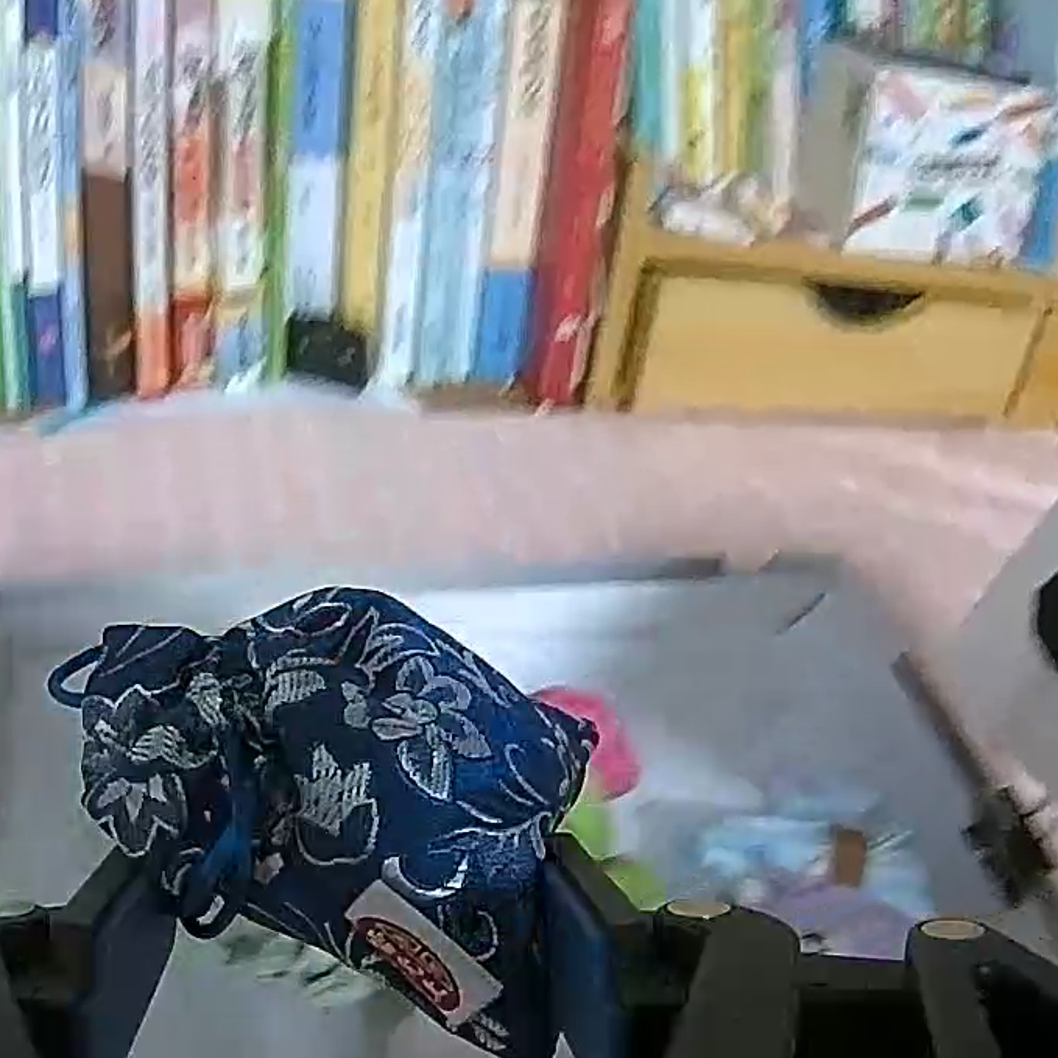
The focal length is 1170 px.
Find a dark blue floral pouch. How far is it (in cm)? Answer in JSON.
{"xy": [327, 772], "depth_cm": 13.7}
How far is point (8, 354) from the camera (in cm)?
48.9
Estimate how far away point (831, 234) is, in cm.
51.5
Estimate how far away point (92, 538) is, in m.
0.429
